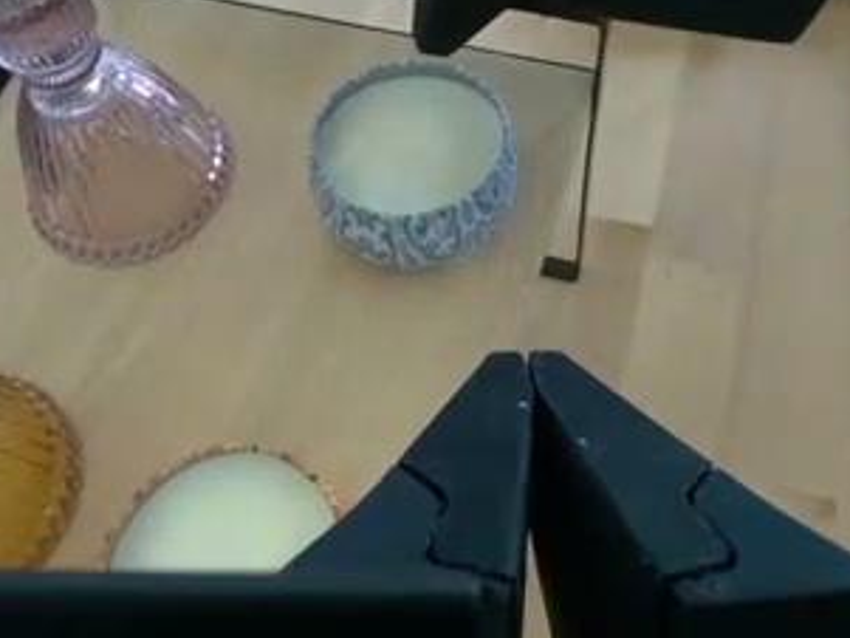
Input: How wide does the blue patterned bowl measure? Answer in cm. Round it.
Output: about 6cm
